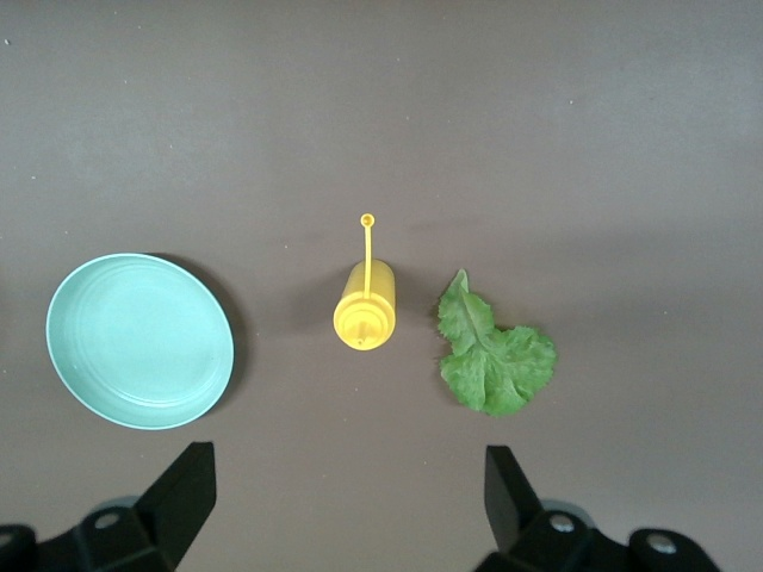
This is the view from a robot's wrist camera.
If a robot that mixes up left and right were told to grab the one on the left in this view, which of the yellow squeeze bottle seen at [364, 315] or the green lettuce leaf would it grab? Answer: the green lettuce leaf
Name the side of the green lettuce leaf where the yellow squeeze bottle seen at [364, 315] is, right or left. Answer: left
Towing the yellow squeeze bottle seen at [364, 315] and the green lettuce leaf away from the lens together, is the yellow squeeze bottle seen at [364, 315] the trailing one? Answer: yes
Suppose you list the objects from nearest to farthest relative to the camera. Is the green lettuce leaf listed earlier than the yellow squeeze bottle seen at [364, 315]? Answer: no
